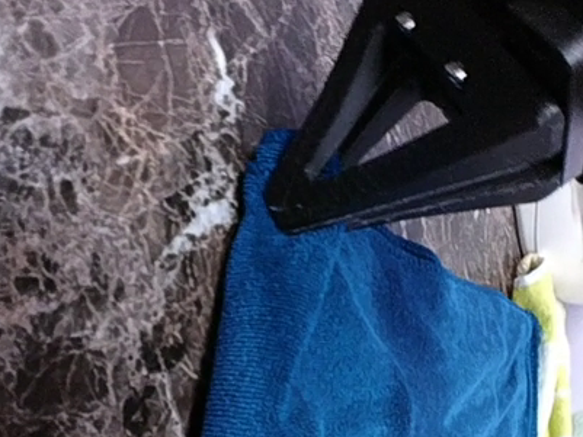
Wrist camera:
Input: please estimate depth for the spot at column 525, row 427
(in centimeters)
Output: Approx. 30.7 centimeters
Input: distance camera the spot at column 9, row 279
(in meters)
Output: Approx. 0.090 meters
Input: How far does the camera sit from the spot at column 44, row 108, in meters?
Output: Approx. 0.104 meters
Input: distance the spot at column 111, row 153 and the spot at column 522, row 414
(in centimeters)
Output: Approx. 32.4 centimeters
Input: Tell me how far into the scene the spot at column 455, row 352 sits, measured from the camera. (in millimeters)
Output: Approx. 234 millimeters
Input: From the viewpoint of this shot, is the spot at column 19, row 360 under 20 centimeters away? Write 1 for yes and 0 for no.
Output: 1
